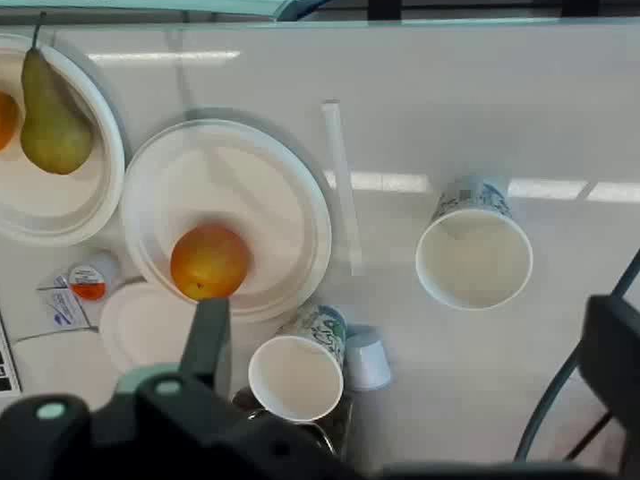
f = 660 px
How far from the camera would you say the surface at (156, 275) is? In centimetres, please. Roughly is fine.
73 centimetres.
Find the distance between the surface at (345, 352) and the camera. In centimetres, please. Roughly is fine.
The surface at (345, 352) sits about 69 centimetres away.
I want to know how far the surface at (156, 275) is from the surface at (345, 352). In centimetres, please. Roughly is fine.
I'd say 23 centimetres.
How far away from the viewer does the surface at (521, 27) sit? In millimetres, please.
Somewhere near 548 millimetres.
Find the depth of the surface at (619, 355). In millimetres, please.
Somewhere near 145 millimetres.
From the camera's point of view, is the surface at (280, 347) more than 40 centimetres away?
Yes
